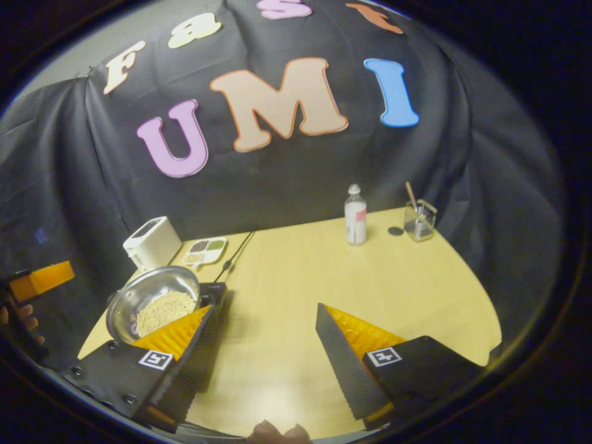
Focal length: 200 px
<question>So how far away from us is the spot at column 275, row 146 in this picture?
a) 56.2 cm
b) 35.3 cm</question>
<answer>a) 56.2 cm</answer>
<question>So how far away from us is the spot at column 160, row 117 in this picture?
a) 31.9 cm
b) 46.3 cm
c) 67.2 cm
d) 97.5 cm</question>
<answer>b) 46.3 cm</answer>
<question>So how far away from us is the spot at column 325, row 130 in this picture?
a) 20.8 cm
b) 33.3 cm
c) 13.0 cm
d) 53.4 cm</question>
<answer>d) 53.4 cm</answer>
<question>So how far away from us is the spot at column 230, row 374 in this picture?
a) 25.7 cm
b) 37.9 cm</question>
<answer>a) 25.7 cm</answer>
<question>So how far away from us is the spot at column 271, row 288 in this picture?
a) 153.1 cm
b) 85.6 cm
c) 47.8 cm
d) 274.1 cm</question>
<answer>c) 47.8 cm</answer>
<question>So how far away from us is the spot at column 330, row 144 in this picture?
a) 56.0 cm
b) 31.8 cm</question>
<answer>a) 56.0 cm</answer>
